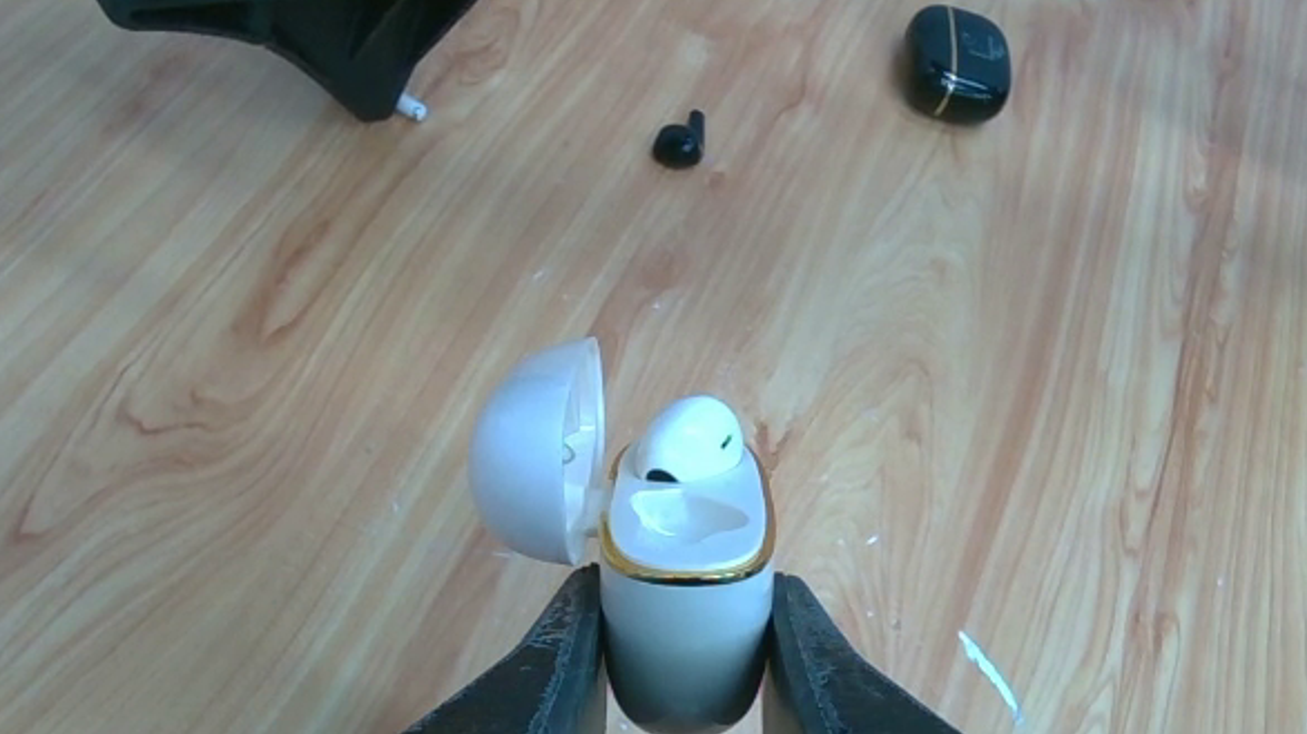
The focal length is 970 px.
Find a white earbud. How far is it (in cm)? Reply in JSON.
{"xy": [692, 442], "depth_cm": 13.8}
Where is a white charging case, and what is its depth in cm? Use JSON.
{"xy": [685, 532], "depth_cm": 11.7}
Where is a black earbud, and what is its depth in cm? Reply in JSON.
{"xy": [679, 141], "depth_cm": 35.0}
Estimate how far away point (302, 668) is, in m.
0.254
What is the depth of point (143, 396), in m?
0.275
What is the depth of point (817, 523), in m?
0.308
